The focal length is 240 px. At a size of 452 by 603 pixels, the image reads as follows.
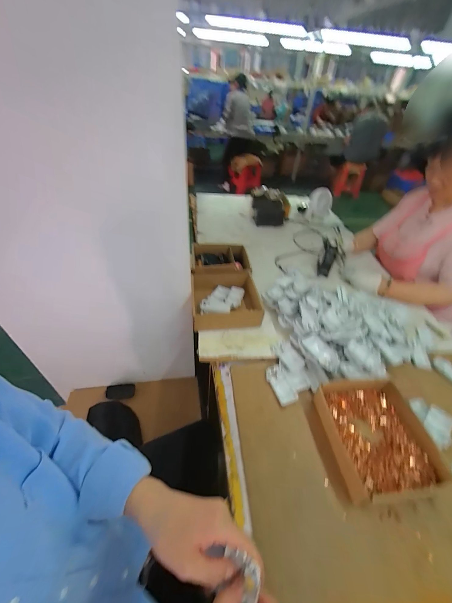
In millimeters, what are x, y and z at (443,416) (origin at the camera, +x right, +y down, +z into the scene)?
(475, 253, 532)

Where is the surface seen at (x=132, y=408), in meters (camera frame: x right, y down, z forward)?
(-0.344, 0.394, 0.893)

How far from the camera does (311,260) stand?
1.053 metres

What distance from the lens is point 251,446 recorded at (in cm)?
50.3

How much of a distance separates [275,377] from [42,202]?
1.930 feet

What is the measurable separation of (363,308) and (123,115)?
0.774 m

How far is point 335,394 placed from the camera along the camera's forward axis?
567 millimetres

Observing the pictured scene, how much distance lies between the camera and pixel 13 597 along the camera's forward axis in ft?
0.680

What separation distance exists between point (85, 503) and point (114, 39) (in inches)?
18.48

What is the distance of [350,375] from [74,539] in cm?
55.7

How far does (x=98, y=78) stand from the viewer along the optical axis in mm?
188

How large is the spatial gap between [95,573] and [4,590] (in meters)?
0.173

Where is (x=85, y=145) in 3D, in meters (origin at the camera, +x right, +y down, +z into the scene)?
(-0.164, -0.182, 0.284)

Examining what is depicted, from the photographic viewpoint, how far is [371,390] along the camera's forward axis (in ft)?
1.936

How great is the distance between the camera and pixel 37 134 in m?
0.279

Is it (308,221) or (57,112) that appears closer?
(57,112)

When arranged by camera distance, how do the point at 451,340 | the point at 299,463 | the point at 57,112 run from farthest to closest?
the point at 451,340 > the point at 299,463 > the point at 57,112

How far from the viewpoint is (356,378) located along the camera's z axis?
21.97 inches

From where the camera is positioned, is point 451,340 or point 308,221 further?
point 308,221

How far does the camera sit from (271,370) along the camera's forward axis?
2.060 ft

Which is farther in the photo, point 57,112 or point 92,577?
point 92,577

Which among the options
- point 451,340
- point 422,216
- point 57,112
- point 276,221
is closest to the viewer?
point 57,112
